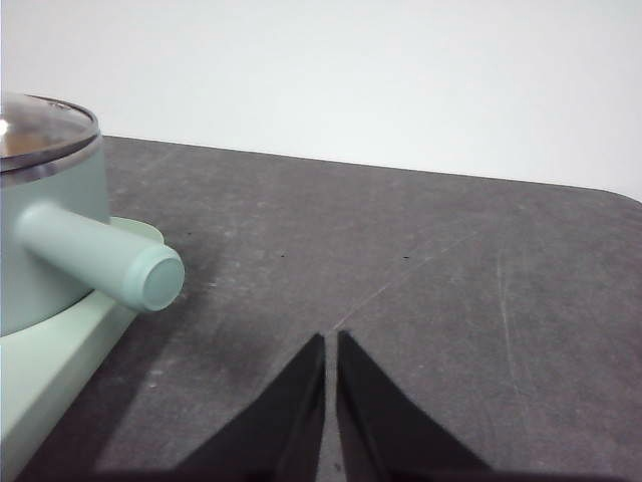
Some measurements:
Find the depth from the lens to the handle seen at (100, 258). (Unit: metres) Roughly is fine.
0.20 metres

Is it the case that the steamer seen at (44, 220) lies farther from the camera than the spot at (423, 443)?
yep

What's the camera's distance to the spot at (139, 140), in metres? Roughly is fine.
0.73 metres

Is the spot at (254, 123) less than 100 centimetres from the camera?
yep

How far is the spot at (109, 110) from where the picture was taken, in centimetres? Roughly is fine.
72 centimetres

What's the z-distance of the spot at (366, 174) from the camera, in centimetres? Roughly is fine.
69 centimetres

